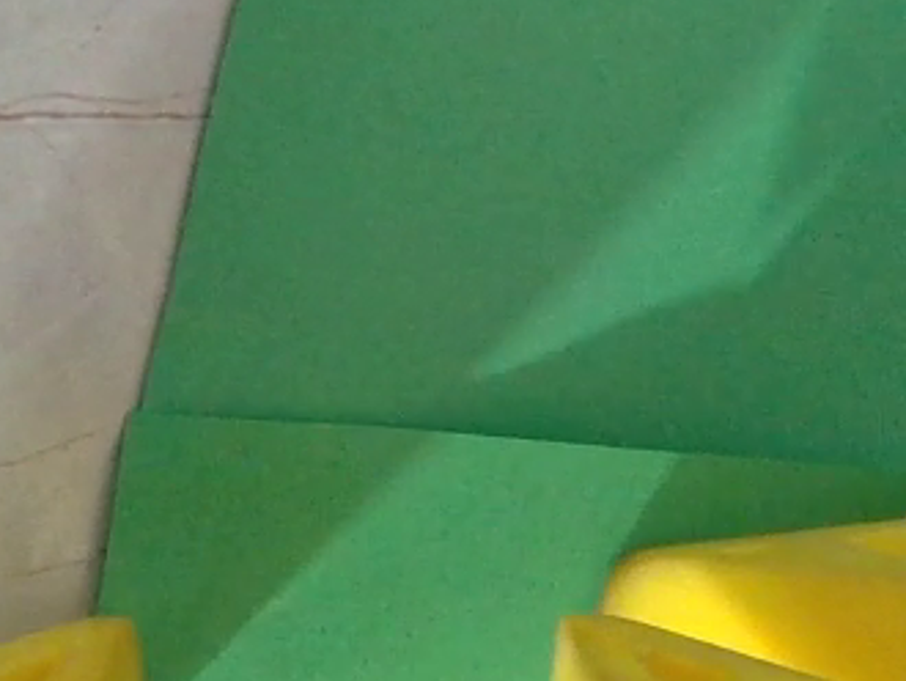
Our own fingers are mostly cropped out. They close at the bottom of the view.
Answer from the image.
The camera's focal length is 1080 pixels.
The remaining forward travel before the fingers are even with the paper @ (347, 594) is 0.6 in.
